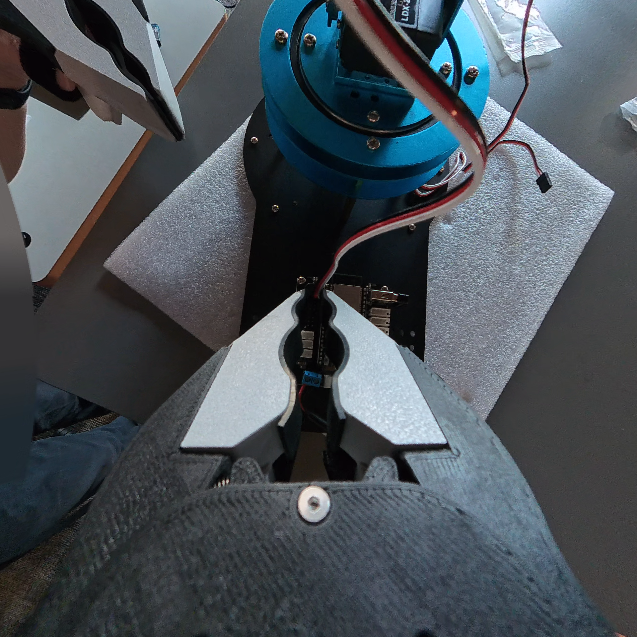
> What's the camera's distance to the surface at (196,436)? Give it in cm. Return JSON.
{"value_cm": 7}
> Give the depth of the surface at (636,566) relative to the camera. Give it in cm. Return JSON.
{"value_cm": 19}
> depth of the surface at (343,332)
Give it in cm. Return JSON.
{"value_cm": 10}
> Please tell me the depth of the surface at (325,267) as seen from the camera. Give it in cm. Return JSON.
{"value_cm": 19}
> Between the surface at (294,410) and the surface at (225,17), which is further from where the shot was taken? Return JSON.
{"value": "surface at (225,17)"}
